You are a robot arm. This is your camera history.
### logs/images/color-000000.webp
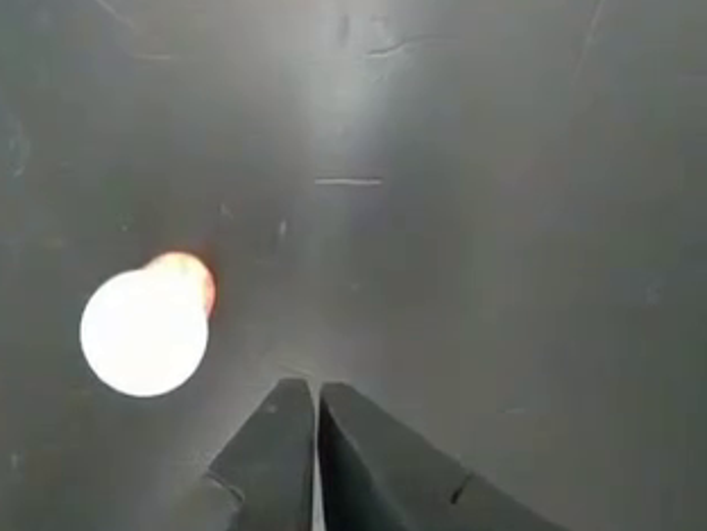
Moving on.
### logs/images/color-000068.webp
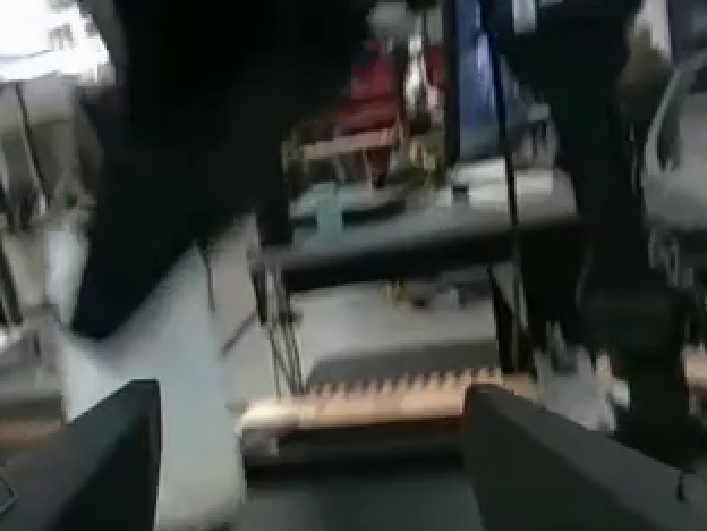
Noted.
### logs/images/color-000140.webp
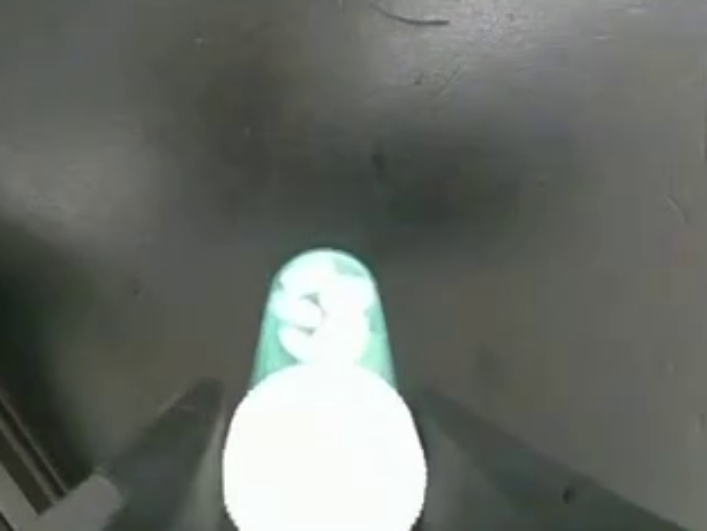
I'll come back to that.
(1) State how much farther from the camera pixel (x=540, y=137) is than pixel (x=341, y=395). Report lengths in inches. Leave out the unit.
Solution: 2.6
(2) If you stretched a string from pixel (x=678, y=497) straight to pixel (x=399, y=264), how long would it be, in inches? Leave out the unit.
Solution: 3.7
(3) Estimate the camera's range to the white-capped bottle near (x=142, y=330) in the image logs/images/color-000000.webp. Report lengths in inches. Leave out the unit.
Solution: 6.2
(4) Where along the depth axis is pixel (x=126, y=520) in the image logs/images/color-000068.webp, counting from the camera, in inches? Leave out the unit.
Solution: 3.2
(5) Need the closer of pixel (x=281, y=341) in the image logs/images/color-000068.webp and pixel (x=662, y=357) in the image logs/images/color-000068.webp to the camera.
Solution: pixel (x=662, y=357) in the image logs/images/color-000068.webp
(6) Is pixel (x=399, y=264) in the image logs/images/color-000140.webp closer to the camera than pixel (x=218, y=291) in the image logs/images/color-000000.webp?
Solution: yes
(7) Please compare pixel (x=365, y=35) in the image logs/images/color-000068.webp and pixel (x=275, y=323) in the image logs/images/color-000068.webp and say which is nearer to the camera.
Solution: pixel (x=365, y=35) in the image logs/images/color-000068.webp
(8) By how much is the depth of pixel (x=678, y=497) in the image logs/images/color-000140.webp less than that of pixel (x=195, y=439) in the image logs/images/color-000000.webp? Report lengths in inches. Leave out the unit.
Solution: 1.4
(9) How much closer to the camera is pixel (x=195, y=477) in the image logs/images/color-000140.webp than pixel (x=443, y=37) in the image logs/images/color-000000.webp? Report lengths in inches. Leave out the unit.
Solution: 5.6
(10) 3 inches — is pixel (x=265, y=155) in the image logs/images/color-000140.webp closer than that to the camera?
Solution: no
